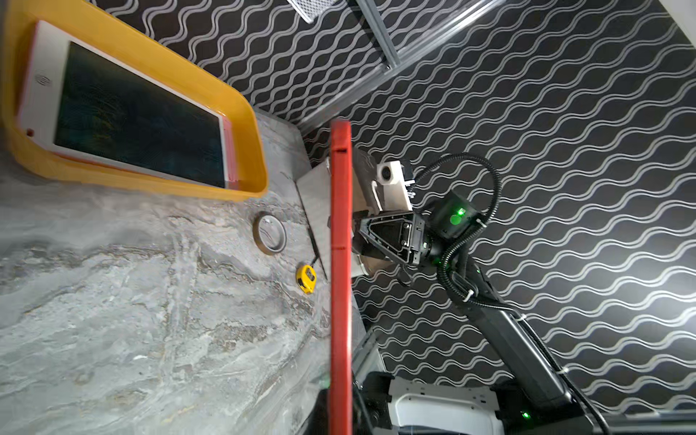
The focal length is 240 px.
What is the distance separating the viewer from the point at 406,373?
2.398 feet

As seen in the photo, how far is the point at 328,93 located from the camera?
0.805m

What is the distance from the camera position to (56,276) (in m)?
0.262

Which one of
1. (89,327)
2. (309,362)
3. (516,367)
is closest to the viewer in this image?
(89,327)

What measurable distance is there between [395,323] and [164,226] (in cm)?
65.4

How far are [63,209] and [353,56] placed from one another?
691 mm

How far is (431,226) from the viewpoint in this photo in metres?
0.379

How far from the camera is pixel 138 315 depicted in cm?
31.1

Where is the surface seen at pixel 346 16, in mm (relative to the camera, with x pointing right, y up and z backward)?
(7, 427, -584)

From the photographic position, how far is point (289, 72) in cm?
67.7

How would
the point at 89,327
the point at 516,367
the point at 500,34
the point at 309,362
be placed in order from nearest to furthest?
1. the point at 89,327
2. the point at 516,367
3. the point at 309,362
4. the point at 500,34

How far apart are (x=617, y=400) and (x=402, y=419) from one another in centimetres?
50.4

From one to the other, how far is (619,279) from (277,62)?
3.047 ft

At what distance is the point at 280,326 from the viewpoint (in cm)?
48.8

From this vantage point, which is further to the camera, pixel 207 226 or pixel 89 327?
pixel 207 226

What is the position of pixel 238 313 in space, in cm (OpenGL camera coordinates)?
(-18.2, -17.4, -42.3)

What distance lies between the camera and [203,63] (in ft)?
1.813

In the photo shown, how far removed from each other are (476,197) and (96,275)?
774 millimetres

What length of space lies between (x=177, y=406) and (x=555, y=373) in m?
0.531

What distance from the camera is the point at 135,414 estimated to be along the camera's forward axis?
28.6 centimetres

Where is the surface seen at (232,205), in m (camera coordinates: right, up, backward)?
(-0.214, 0.002, -0.468)

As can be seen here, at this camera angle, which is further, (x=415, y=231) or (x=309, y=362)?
(x=309, y=362)

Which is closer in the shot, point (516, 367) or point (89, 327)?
point (89, 327)
